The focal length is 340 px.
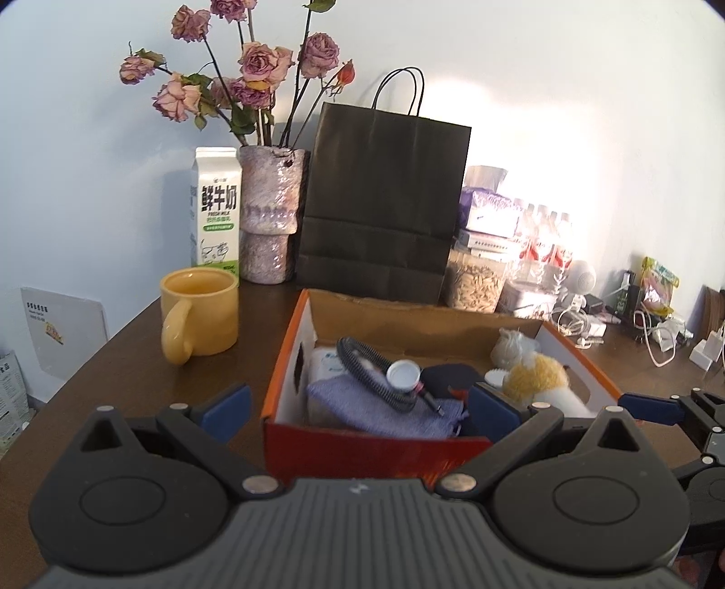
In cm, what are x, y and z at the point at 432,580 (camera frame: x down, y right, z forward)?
(4.0, 1.0, 3.6)

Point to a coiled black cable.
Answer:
[363,363]

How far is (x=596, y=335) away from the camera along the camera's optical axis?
0.58m

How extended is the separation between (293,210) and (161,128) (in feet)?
1.26

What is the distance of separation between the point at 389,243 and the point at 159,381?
0.41m

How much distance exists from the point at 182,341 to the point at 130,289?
56.5cm

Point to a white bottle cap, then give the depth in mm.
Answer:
(402, 374), 301 mm

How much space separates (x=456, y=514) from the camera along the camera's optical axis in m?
0.05

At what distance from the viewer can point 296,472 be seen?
0.677 feet

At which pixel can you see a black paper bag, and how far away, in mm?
(381, 204), 541 mm

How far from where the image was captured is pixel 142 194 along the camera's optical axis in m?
0.62

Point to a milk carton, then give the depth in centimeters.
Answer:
(215,206), 47.6 centimeters

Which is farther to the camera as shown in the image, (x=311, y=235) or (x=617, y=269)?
(x=617, y=269)

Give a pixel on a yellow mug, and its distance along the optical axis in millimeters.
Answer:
[200,312], 331 millimeters

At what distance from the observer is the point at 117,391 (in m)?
0.27

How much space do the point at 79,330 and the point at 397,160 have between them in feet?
3.13

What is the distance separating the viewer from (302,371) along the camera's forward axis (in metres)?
0.32

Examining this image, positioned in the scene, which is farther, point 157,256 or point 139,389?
point 157,256

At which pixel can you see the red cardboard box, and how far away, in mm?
[354,446], 194 mm

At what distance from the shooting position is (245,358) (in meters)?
0.37

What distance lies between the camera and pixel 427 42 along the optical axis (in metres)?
0.51

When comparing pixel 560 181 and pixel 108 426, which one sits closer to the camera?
pixel 108 426

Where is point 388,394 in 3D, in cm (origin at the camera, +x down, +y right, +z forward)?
(7.2, 2.2, 25.7)
